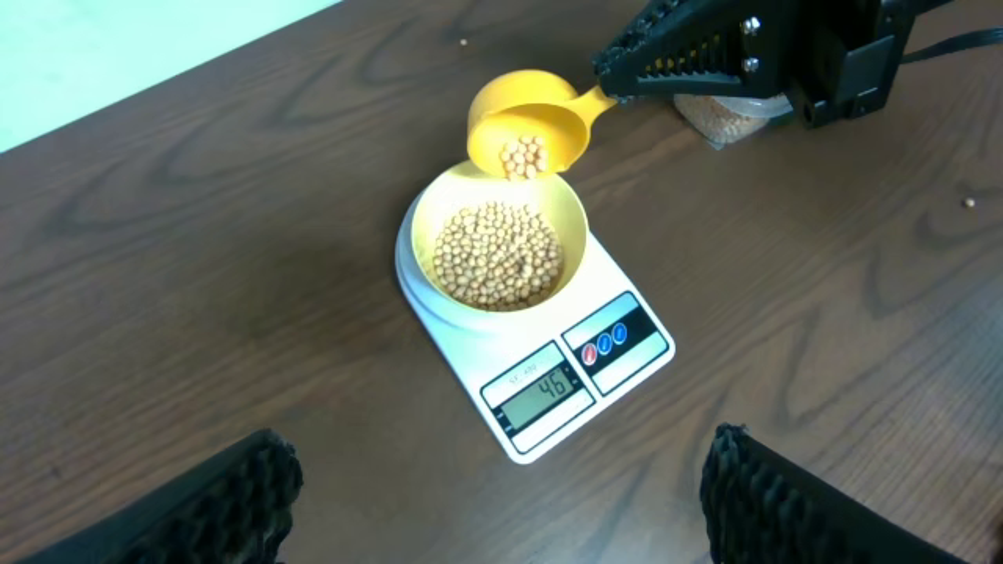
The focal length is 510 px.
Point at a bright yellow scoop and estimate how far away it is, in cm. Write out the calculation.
Position in the image: (528, 126)
Edge pixels: (469, 123), (591, 123)
Span in the image = 591 − 469 = 122 px
True span ≈ 6.1 cm
Depth = focal length × true span ÷ span in the image = 510 × 6.1 ÷ 122 = 25.5 cm
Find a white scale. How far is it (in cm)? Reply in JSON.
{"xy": [541, 337], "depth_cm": 38.2}
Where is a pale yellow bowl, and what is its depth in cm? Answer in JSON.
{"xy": [499, 251], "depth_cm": 37.9}
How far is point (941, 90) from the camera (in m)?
0.532
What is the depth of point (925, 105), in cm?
52.2
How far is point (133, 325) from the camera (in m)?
0.392
